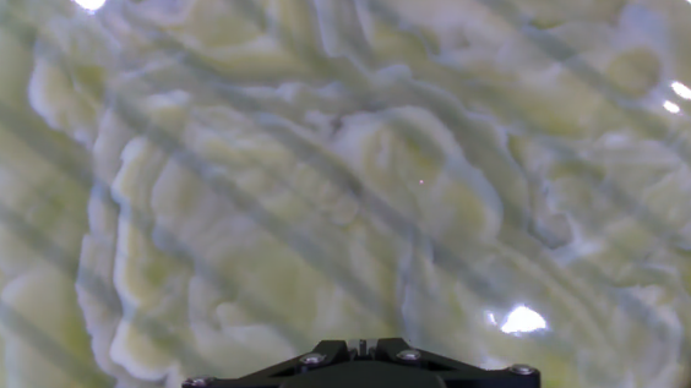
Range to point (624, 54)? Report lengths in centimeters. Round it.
The depth is 28 centimeters.
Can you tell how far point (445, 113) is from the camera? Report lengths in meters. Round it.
It's roughly 0.28 meters from the lens.
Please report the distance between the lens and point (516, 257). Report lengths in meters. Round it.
Maybe 0.28 meters.
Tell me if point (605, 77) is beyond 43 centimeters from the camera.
no
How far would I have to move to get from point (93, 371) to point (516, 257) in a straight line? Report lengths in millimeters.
That's roughly 224 millimeters.
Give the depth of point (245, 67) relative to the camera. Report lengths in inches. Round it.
It's about 11 inches away.
